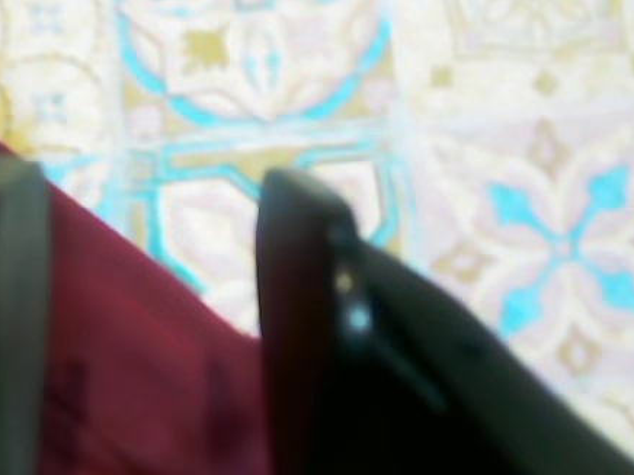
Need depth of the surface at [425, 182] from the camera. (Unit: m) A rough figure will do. 0.25m
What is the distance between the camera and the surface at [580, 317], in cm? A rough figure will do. 26cm
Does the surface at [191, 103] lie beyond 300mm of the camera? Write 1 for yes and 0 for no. 0
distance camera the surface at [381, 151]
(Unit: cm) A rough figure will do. 25cm
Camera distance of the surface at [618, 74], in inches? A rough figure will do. 11in
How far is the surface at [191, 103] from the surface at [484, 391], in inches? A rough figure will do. 7in
